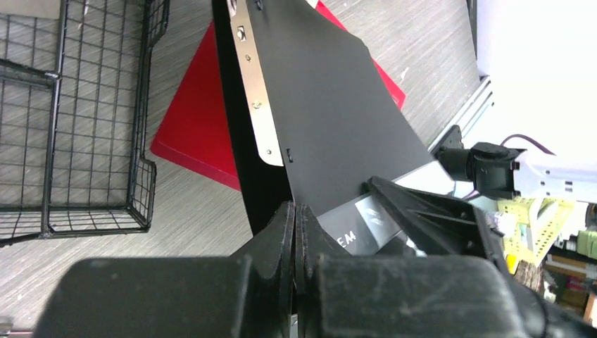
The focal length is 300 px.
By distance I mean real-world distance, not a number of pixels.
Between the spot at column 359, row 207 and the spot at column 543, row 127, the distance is 77.0 centimeters.
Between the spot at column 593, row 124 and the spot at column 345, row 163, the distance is 76.0 centimeters.
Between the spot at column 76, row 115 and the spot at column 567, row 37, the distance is 83.0 centimeters.
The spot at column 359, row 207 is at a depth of 20.7 centimeters.
